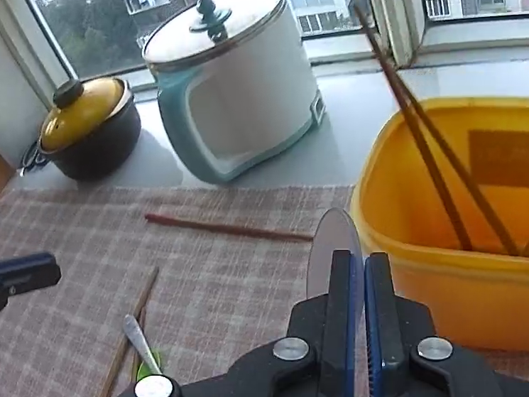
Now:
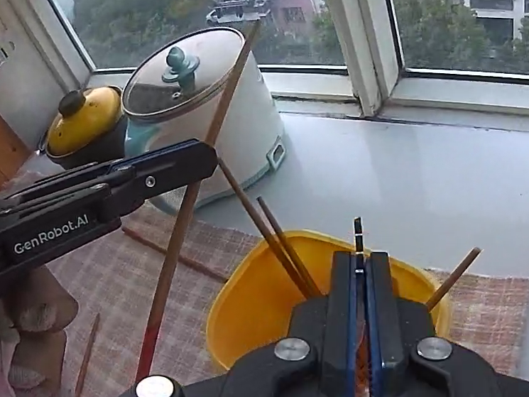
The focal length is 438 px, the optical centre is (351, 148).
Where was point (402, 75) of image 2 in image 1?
[428, 24]
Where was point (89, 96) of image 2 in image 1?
[87, 86]
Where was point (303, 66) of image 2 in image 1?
[322, 31]
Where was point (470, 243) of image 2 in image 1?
out of view
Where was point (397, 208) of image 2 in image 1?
hidden
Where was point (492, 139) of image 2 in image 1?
out of view
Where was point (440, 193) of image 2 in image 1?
hidden
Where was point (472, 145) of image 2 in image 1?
[515, 74]
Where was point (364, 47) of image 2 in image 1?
out of view
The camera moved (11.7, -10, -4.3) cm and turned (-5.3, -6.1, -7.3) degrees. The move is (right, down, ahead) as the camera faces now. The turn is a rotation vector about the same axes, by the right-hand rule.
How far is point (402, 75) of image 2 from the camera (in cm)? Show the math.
Same point in image 1: (428, 24)
Lens distortion: too large to triangulate
Estimated depth ≈ 58.2 cm
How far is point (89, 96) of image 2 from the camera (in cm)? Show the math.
Same point in image 1: (87, 86)
Lens distortion: too large to triangulate
Estimated depth ≈ 60.8 cm
